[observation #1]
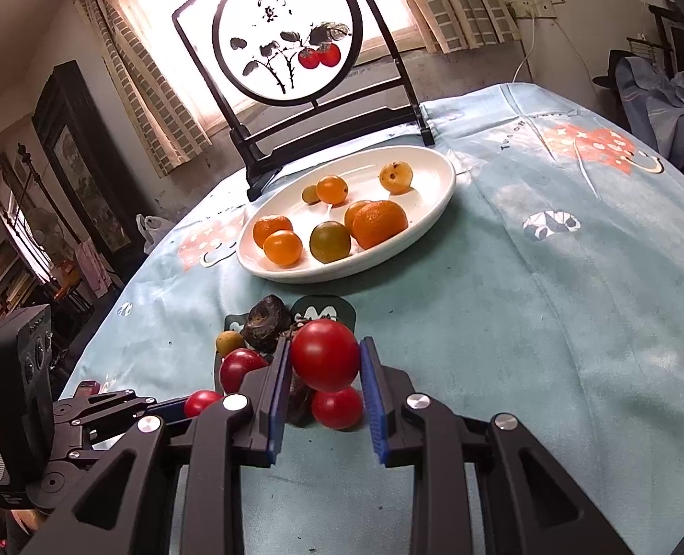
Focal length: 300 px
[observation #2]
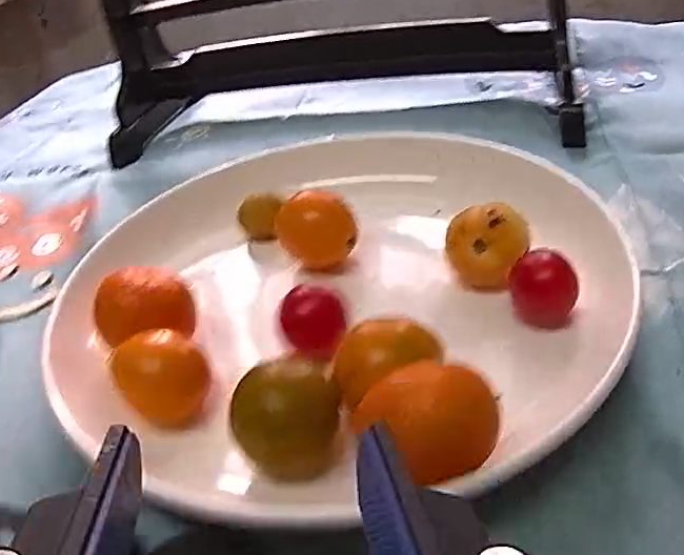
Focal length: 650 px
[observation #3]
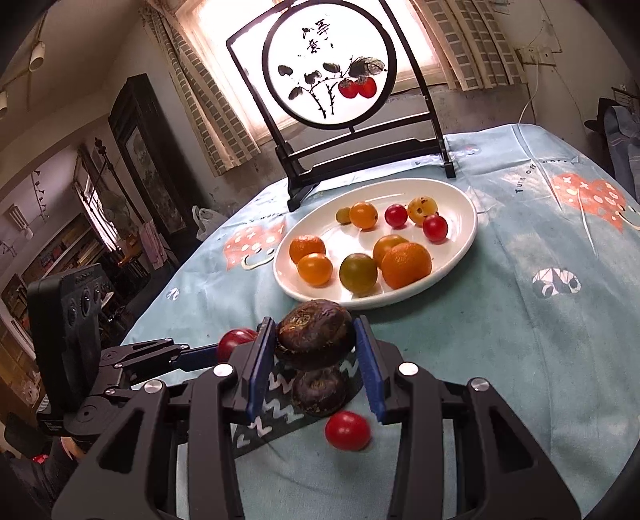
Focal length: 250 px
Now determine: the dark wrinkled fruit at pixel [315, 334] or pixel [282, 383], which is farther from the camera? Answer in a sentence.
Given the dark wrinkled fruit at pixel [315, 334] and pixel [282, 383], the farther one from the lens is pixel [282, 383].
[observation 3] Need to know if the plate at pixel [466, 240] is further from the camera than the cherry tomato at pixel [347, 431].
Yes
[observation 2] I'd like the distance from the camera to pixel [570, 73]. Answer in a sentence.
Pixel [570, 73] sits 40.0cm from the camera.
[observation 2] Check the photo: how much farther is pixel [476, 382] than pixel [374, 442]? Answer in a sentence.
From the camera, pixel [476, 382] is more distant than pixel [374, 442] by 6.9cm.
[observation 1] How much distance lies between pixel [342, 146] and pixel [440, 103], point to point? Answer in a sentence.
The 3D distance between pixel [342, 146] and pixel [440, 103] comes to 24.3cm.
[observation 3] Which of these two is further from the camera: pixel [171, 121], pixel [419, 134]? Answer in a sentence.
In terms of distance to the camera, between pixel [171, 121] and pixel [419, 134] the larger belongs to pixel [171, 121].
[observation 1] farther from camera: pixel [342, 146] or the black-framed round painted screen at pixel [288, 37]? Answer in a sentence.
Of pixel [342, 146] and the black-framed round painted screen at pixel [288, 37], the more remote from the camera is pixel [342, 146].
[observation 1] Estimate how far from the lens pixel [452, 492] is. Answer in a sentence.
From where the picture was taken, pixel [452, 492] is about 4.5cm away.
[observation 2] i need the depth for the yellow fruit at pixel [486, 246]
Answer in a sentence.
Seen from the camera, the yellow fruit at pixel [486, 246] lies at a depth of 27.4cm.
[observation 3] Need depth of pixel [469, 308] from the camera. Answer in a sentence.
Pixel [469, 308] is at a depth of 17.6cm.
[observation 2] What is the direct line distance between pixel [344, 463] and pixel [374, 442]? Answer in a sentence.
Going straight from pixel [344, 463] to pixel [374, 442] covers 11.0cm.
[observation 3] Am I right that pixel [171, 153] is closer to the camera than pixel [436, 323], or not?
No
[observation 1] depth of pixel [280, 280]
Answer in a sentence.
Pixel [280, 280] appears at a camera distance of 25.7cm.
